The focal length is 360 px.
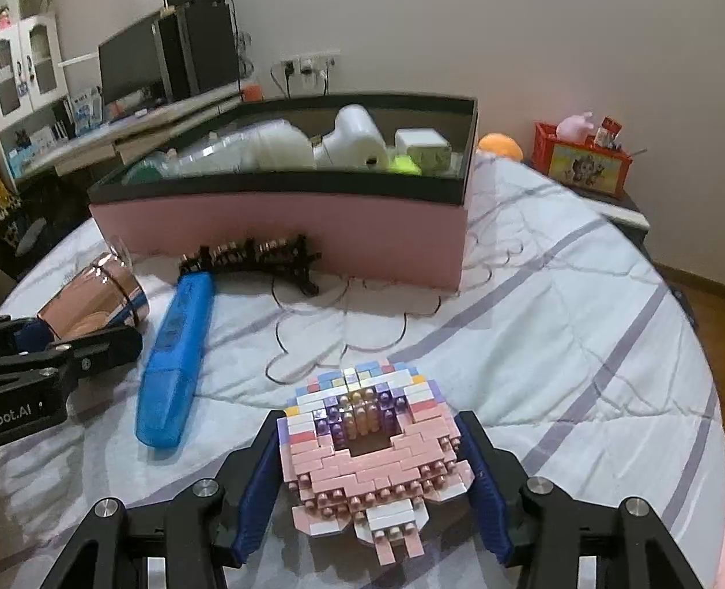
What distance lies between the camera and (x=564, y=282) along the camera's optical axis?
172 millimetres

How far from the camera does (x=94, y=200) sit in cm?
21.6

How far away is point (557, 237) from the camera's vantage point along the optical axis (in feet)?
0.671

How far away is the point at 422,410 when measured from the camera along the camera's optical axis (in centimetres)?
9.5

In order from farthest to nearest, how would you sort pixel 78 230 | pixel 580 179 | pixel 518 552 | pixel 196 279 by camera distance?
pixel 580 179 > pixel 78 230 > pixel 196 279 > pixel 518 552

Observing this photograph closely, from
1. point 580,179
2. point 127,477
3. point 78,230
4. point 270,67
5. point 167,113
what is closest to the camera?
point 127,477

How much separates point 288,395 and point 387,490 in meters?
0.066

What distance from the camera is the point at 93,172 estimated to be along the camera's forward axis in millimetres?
1773

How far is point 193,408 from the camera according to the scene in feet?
0.429

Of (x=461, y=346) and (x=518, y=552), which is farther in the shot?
(x=461, y=346)

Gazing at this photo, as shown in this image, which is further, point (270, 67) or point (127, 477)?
point (270, 67)

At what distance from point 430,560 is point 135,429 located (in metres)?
0.119

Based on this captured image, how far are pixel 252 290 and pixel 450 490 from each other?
143 mm

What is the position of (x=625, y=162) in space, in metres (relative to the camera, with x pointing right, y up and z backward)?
(0.852, 0.461, -0.877)

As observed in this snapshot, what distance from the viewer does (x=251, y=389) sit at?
13.7 cm

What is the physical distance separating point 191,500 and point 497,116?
1385 mm

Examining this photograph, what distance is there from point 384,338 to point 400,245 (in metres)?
0.045

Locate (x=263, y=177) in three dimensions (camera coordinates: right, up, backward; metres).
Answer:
(-0.049, 0.059, -0.166)

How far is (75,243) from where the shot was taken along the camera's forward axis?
271 millimetres

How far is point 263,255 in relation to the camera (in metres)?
0.181

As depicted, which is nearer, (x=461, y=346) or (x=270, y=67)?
(x=461, y=346)

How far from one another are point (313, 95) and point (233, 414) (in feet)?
1.143

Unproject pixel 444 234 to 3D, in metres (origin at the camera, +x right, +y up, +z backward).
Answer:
(0.037, 0.028, -0.157)
